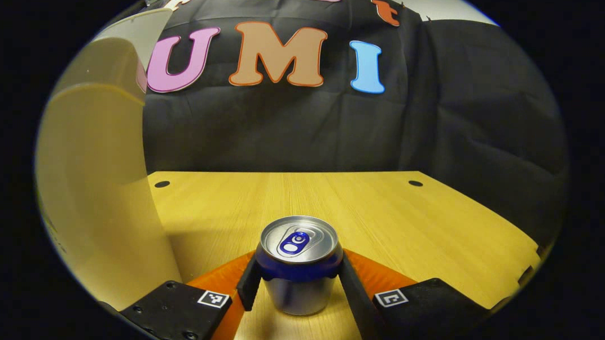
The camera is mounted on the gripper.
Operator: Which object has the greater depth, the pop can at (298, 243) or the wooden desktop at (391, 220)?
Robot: wooden desktop
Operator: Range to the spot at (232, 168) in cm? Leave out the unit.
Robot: 60.2
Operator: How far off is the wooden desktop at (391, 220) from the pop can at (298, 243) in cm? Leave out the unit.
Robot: 30.3
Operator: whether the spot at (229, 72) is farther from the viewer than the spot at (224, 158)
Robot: no
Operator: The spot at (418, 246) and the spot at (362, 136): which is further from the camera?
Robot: spot at (362, 136)
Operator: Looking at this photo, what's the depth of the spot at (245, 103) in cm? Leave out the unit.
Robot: 51.1
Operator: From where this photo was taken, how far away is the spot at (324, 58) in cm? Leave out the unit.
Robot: 50.3
